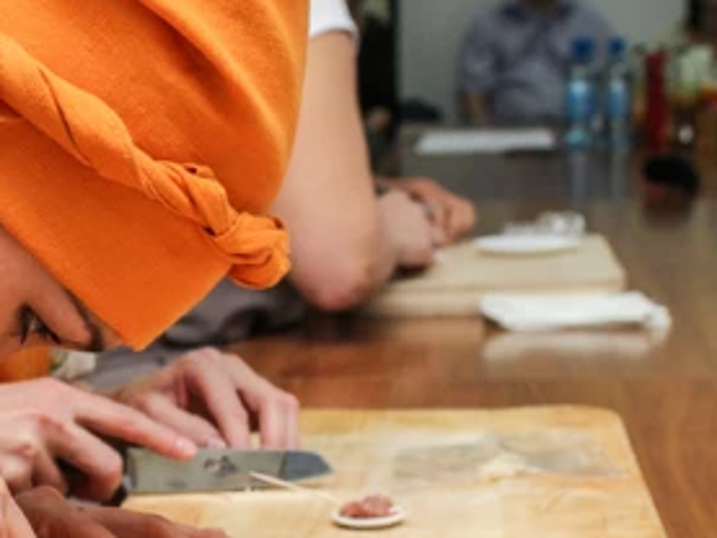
Question: What depth would a depth sensor at the camera report for the spot at pixel (156, 99), in m? Tell me briefly.
Answer: Its depth is about 1.41 m.

Question: What depth would a depth sensor at the camera report for the white napkin, in m? Tell me briefly.
Answer: Its depth is about 2.41 m.

Question: What depth would a depth sensor at the camera report for the plastic water bottle @ (581, 96), in m? Tell me briefly.
Answer: Its depth is about 4.86 m.

Question: What depth would a depth sensor at the camera report for the wooden cutting board @ (454, 495), in m? Tell me briefly.
Answer: Its depth is about 1.74 m.

Question: What depth would a depth sensor at the camera report for the spot at pixel (340, 254), in m? Tell me briefly.
Answer: Its depth is about 2.43 m.

Question: What depth would a depth sensor at the camera report for the spot at pixel (226, 417), in m? Tell me briefly.
Answer: Its depth is about 1.89 m.

